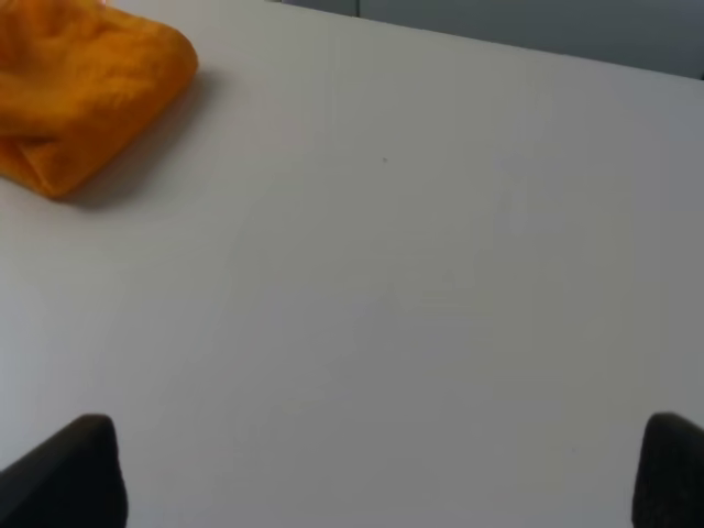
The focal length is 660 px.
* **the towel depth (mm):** 498
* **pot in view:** no
